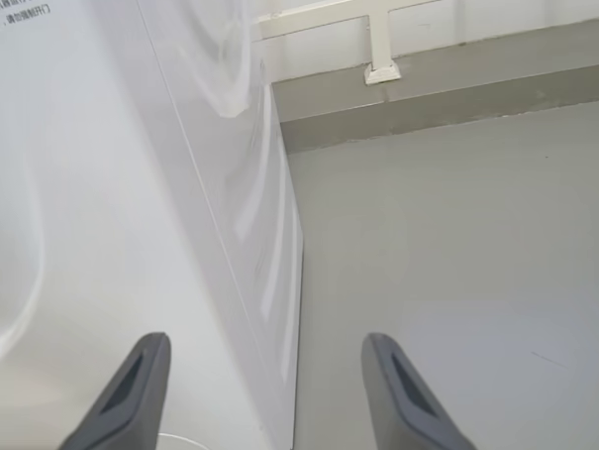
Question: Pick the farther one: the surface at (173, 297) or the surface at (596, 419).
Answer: the surface at (596, 419)

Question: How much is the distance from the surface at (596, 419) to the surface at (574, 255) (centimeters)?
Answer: 25.1 cm

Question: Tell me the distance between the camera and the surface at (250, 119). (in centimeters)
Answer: 45.3 cm

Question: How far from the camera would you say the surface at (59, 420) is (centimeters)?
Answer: 38.9 cm

